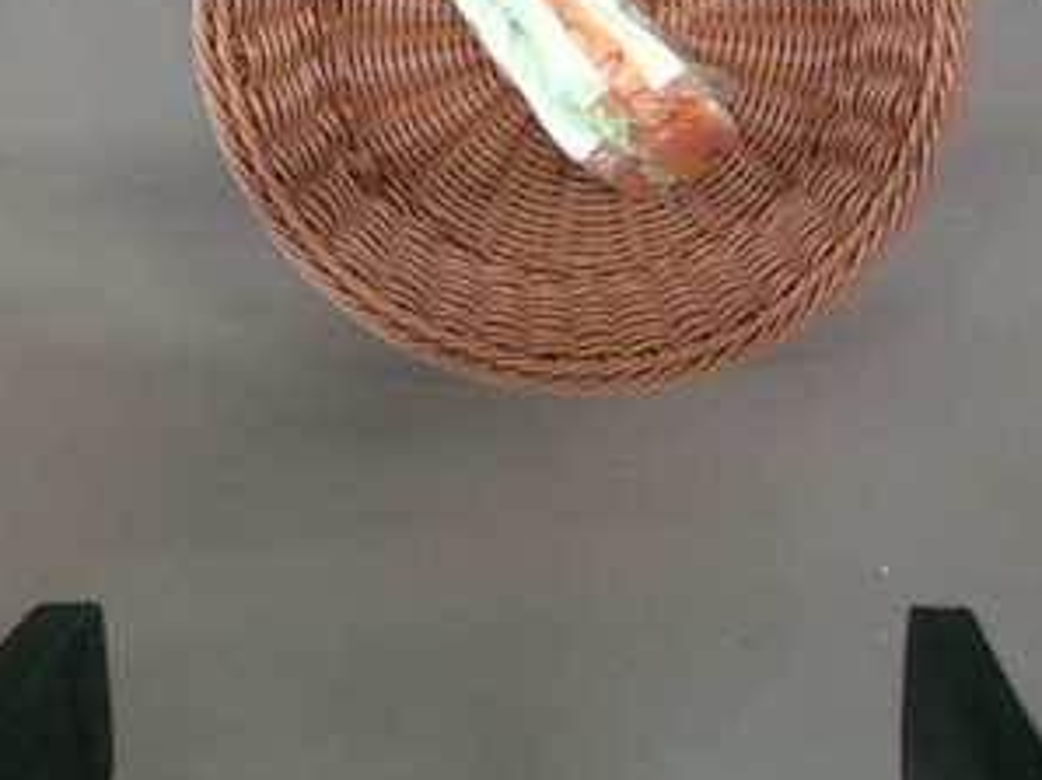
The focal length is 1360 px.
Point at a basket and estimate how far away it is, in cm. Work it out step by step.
Pixel: (330, 215)
Endpoints: (194, 5), (966, 5)
Size in pixels = 966 − 194 = 772 px
True size ≈ 29.2 cm
Distance = focal length × true size ÷ size in pixels = 1360 × 29.2 ÷ 772 = 51.4 cm
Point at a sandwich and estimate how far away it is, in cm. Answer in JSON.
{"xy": [578, 29], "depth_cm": 46.3}
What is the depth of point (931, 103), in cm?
51.9
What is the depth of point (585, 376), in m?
0.545
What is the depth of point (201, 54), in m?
0.517
